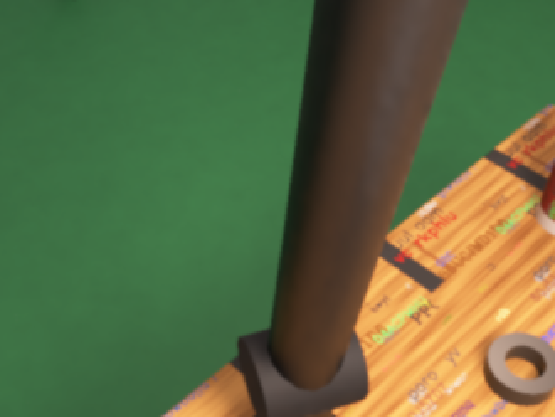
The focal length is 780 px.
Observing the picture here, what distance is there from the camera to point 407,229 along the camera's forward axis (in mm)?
740

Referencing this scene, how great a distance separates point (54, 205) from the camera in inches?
68.23

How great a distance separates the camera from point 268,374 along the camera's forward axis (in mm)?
442

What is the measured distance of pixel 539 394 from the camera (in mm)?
598

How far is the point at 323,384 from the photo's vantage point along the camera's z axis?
44.6 centimetres

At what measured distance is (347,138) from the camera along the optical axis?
0.883 ft
